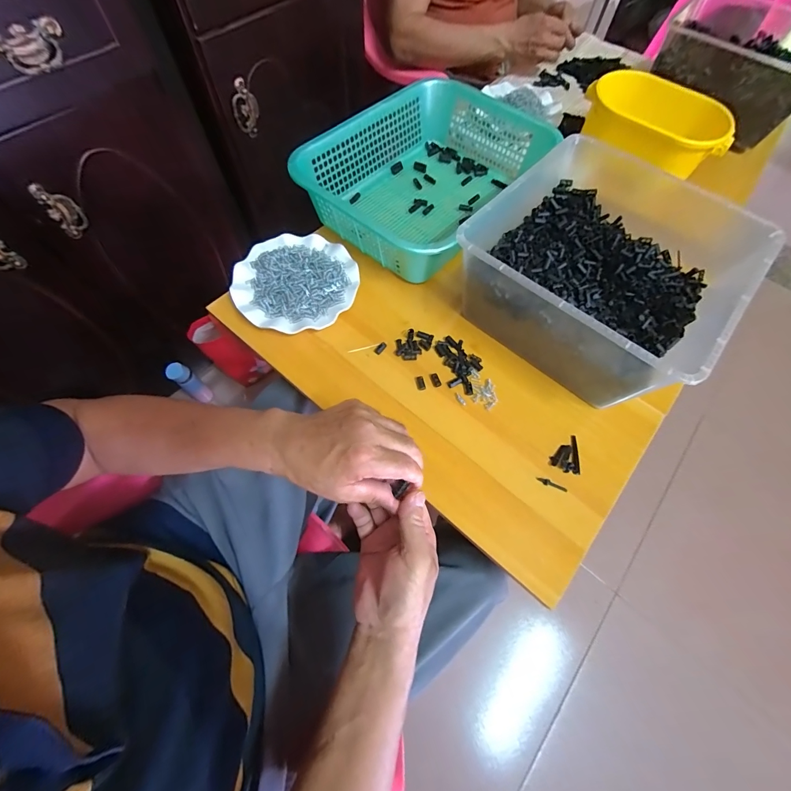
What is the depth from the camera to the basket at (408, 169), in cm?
61.3
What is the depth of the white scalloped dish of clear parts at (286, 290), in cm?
54.1
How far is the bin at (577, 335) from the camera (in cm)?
49.4
